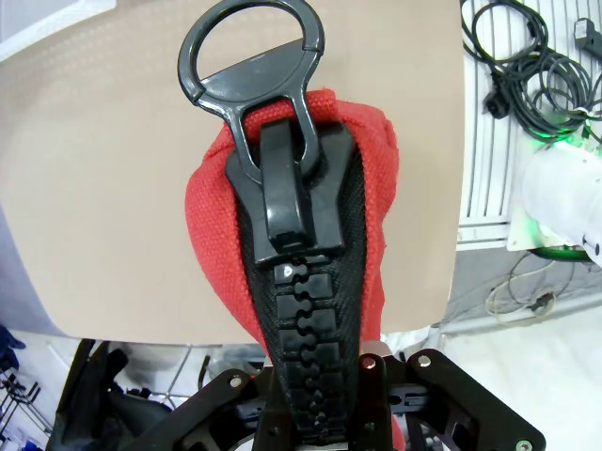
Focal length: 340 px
> what depth is point (146, 422) at
Roughly is fine. Reply in plain English.
The z-distance from the camera to point (146, 422) is 139 cm.
> Tell which is farther away: point (283, 80) or point (78, 207). Reply in plain English.
Out of point (283, 80) and point (78, 207), the one further from the camera is point (78, 207).
> Which object, point (388, 85) or point (340, 194), has more distance to the camera? Reply in plain English.
When point (388, 85) and point (340, 194) are compared by camera distance, the farther is point (388, 85).
> Distance to point (22, 155) exceeds distance to point (292, 120) by how much? Roughly is fine. Reply in plain English.
Along the depth axis, point (22, 155) lies beyond point (292, 120) by 24 cm.
> Tell me how far it is between point (146, 422) and point (22, 155). Roughly is fine. Reply in plain English.
Straight-line distance, point (146, 422) to point (22, 155): 155 cm.
